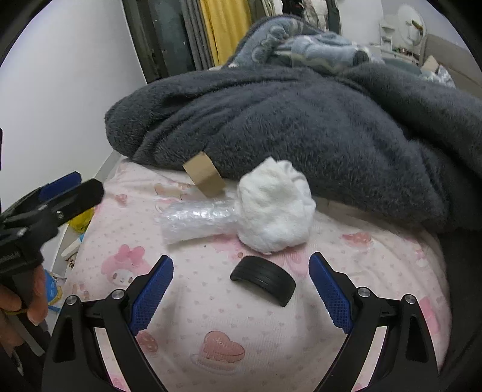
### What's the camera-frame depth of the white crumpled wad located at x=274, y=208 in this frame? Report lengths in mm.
139 mm

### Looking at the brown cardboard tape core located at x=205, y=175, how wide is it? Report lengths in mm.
21 mm

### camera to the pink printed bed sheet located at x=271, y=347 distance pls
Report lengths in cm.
9.6 cm

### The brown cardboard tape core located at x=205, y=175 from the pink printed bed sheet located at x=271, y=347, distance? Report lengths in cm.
14.0 cm

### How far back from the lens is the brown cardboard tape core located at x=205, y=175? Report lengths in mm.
149 mm

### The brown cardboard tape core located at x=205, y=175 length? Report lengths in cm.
4.1 cm

